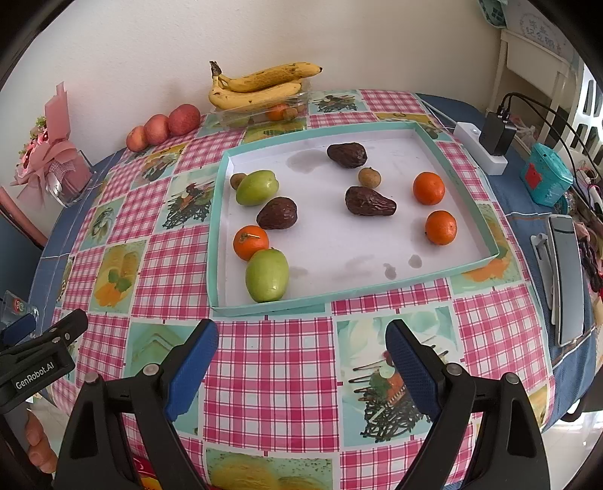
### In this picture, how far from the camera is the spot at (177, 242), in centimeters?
26.9 centimeters

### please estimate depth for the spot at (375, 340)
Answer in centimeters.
18.5 centimeters

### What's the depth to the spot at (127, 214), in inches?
12.7 inches

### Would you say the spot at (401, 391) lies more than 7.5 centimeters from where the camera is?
Yes

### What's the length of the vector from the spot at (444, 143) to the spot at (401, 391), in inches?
13.9 inches

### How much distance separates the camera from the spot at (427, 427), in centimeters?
13.6 centimeters

